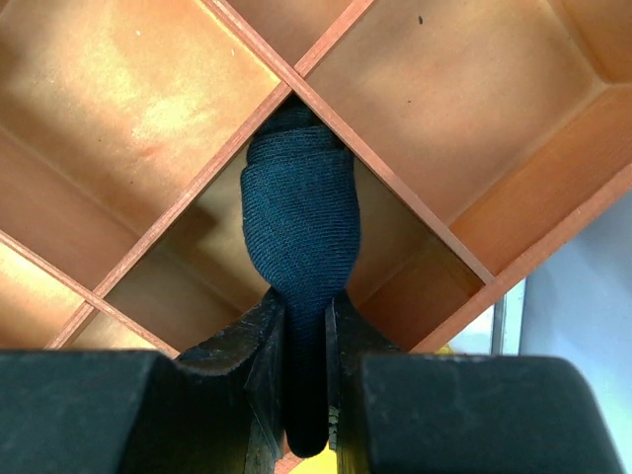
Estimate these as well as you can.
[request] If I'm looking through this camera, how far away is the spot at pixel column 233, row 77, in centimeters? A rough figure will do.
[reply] 14 centimeters.
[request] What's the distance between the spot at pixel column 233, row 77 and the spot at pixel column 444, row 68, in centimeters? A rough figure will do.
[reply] Roughly 8 centimeters in a straight line.
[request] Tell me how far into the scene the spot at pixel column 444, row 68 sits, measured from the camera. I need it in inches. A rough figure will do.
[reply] Around 5 inches.
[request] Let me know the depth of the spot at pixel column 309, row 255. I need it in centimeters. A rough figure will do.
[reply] The depth is 11 centimeters.
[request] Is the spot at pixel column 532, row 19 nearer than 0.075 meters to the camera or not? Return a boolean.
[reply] False
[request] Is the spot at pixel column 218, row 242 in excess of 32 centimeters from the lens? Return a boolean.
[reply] False
